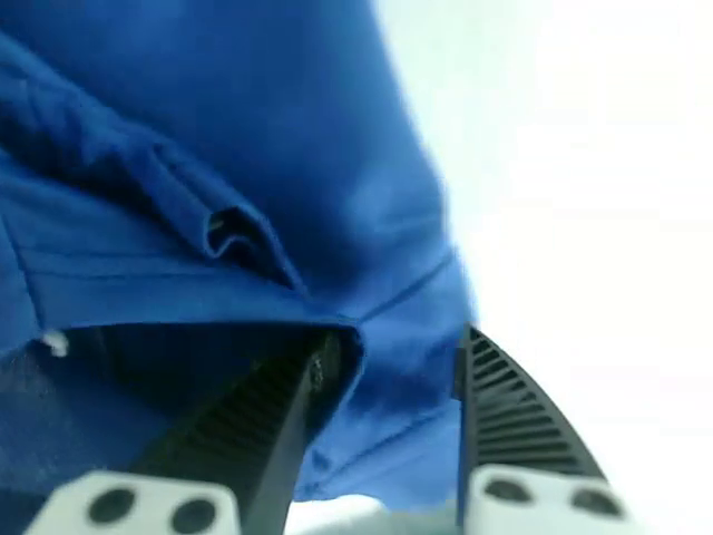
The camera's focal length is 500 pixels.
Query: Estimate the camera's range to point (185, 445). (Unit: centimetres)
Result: 8.7 centimetres
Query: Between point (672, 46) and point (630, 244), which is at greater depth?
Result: point (630, 244)
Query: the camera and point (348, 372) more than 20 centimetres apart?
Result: no
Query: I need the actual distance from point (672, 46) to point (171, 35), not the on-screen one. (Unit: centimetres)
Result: 12.4 centimetres
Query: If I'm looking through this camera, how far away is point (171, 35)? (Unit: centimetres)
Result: 11.6 centimetres
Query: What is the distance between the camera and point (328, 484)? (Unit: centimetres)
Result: 14.7 centimetres
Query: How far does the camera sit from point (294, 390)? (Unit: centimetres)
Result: 10.5 centimetres
